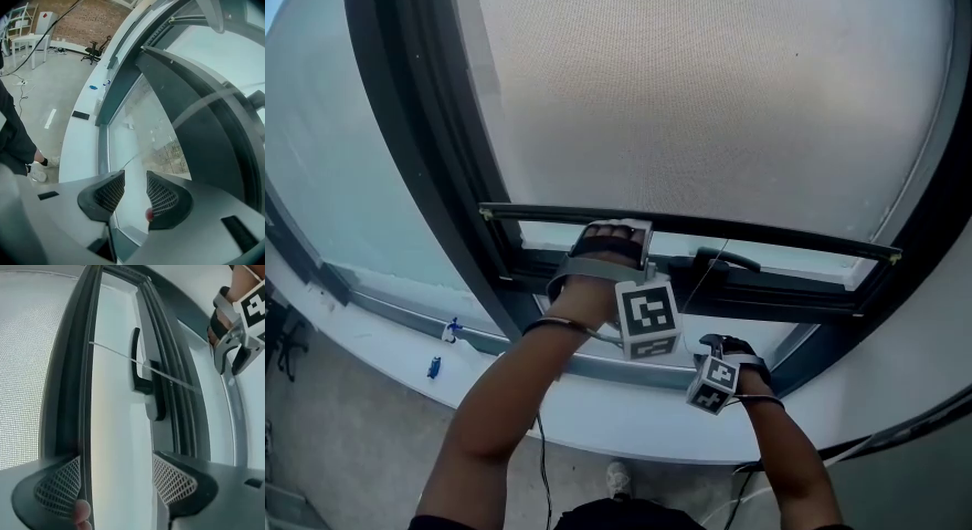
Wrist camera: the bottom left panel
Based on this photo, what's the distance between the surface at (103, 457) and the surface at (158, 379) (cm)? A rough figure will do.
roughly 16 centimeters

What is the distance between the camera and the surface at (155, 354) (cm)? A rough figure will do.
Somewhere near 19 centimeters.

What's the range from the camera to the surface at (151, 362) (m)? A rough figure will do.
Estimated at 0.19 meters.

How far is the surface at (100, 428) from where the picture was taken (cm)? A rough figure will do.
About 17 centimeters from the camera.

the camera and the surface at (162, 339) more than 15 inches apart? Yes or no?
No

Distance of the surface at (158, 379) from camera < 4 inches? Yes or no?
No

